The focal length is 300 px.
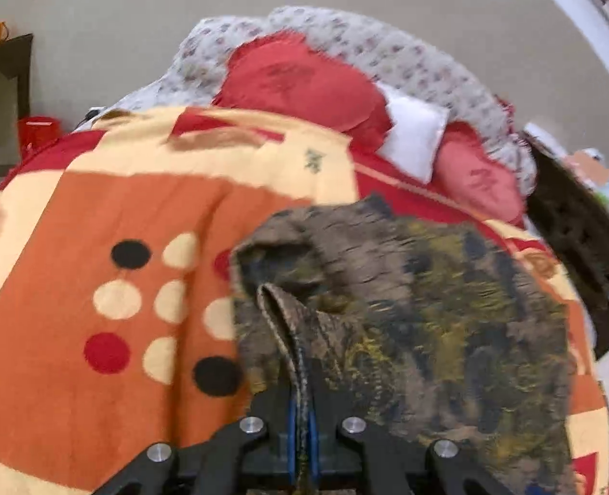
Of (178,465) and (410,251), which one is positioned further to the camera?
(410,251)

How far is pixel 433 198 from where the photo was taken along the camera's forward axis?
16.35 inches

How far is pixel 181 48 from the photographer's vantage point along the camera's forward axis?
2.211 ft

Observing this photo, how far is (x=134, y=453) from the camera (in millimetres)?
114

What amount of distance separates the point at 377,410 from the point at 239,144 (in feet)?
0.968

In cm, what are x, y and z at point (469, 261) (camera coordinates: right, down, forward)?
(18.2, 1.0, 29.1)

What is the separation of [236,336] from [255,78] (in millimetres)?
634

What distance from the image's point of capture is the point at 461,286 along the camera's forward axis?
26.7 centimetres

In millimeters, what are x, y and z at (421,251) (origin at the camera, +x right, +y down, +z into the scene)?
(112, 1, 268)

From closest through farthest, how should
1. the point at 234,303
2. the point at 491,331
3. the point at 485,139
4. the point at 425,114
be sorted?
the point at 234,303
the point at 491,331
the point at 425,114
the point at 485,139

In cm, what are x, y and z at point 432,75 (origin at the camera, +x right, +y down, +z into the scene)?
(39.7, -55.2, 75.3)

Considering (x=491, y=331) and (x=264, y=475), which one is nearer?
(x=264, y=475)

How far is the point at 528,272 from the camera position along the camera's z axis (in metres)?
0.336

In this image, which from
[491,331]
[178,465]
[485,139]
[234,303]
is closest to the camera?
[178,465]

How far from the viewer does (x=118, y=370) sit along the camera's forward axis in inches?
5.68

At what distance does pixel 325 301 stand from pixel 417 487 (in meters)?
0.164

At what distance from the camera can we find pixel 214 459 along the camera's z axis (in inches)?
2.21

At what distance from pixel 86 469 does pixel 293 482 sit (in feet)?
0.460

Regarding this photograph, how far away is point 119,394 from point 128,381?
0.43 inches

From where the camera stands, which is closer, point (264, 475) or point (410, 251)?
point (264, 475)

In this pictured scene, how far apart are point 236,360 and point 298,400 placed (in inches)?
4.34

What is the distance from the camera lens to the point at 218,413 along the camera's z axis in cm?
15.7

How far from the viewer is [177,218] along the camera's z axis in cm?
22.7
